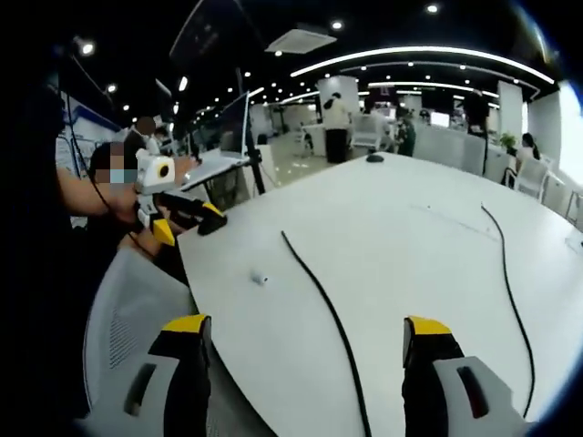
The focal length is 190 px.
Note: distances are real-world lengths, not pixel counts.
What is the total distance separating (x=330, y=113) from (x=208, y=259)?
348.5cm

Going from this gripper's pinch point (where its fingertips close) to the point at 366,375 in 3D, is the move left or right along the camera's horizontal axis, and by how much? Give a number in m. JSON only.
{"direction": "right", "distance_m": 0.077}

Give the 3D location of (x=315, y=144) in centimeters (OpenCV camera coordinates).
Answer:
(35.8, -182.2, 401.6)

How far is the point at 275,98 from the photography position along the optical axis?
4896mm

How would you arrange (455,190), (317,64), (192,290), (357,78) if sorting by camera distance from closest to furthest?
(192,290) → (455,190) → (317,64) → (357,78)

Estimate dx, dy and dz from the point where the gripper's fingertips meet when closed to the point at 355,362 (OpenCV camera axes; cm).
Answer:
(6.6, 10.9, 6.4)

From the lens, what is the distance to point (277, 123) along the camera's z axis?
514.5cm

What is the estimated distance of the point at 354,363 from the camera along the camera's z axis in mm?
188

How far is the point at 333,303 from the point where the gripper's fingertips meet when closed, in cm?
17.1

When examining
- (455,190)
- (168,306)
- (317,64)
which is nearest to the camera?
(168,306)

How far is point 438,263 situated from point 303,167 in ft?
11.605

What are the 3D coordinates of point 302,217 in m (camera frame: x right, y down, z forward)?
(0.009, -0.024, 0.522)

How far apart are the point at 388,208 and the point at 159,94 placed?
1.356m

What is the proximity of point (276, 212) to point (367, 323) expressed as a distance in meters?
0.412

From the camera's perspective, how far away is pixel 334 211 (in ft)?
1.720

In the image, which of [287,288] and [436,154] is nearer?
[287,288]

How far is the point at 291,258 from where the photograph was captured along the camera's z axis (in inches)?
15.24

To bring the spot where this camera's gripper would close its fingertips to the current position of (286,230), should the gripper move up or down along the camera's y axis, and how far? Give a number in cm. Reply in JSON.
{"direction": "up", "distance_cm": 5.0}

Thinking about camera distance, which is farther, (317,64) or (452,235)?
(317,64)

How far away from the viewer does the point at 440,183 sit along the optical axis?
61.1 cm

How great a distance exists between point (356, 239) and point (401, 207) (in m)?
0.208

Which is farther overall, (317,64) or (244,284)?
(317,64)

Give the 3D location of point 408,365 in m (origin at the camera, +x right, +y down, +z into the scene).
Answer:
(0.053, 0.068, 0.064)

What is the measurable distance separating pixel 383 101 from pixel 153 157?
3706 millimetres

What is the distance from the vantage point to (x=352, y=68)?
159.48 inches

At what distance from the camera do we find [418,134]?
893mm

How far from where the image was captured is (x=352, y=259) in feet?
1.167
